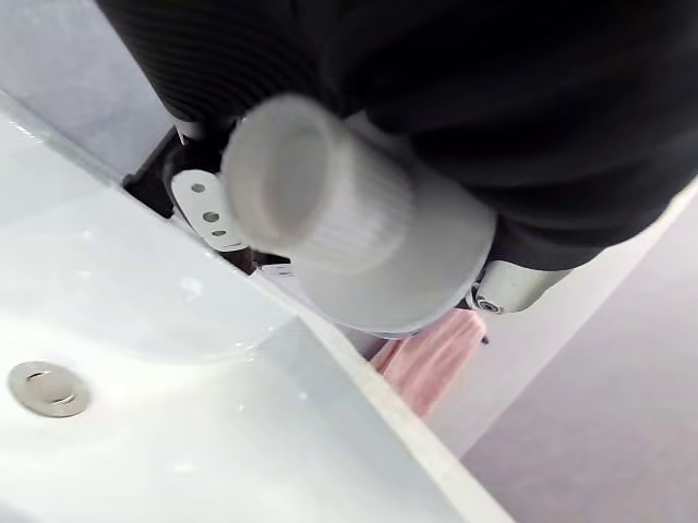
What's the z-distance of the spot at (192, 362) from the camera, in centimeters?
Approximately 34.2 cm.

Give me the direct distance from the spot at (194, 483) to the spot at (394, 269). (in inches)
Close to 10.0 in.

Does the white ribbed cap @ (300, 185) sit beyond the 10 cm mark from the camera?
No.

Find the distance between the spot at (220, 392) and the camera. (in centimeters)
About 33.6 cm from the camera.

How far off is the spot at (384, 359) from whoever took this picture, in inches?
It's roughly 27.4 in from the lens.

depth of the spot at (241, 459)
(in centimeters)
Its depth is about 27.8 cm.

